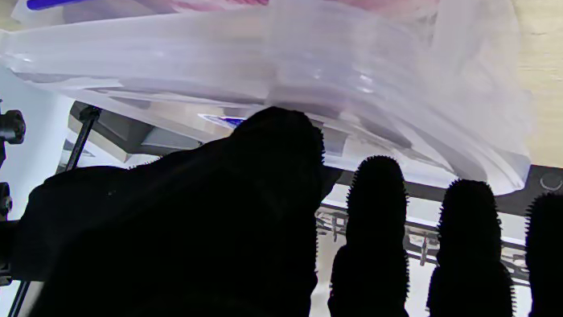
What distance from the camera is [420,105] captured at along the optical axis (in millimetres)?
111

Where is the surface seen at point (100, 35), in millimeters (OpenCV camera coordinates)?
(-57, -39, 144)

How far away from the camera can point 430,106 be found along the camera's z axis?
0.114 m

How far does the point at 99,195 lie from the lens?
0.758ft

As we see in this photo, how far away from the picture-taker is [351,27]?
0.312 feet

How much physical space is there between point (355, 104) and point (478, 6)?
0.062 metres

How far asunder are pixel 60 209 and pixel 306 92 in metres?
0.180

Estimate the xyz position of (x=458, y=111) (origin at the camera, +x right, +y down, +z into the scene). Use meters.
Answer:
(0.052, -0.014, 0.123)

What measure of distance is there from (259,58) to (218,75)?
0.019 metres

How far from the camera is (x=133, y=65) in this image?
14.0cm

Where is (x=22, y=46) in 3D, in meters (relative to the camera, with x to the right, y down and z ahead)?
(-0.100, -0.044, 0.179)

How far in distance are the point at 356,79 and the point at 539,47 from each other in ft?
0.491

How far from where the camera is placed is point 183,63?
124mm

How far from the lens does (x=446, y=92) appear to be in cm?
11.8

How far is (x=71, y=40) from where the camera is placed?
0.156m

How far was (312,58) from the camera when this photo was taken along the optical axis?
0.316 ft
